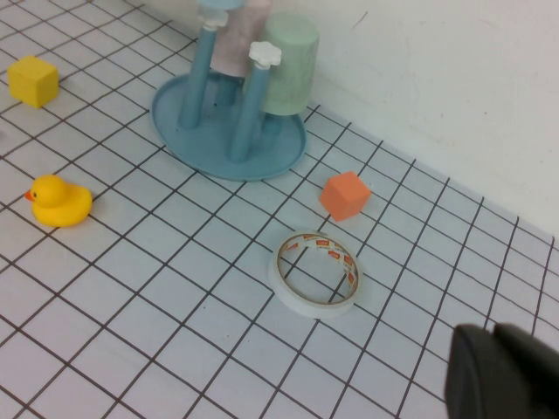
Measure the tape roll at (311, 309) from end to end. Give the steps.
Physical size: about 9.0 cm
Edges: (273, 254), (356, 296)
Size in the image = sqrt((356 - 273)^2 + (296 - 254)^2) = 93 px
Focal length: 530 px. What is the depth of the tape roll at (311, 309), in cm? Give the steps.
Distance = focal length * physical size / size in the image = 530 * 9.0 / 93 = 51.3 cm
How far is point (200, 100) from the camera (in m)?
0.580
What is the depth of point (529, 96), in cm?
59.2
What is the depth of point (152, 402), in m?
0.407
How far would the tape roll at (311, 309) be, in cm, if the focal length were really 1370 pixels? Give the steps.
Distance = focal length * physical size / size in the image = 1370 * 9.0 / 93 = 132.6 cm
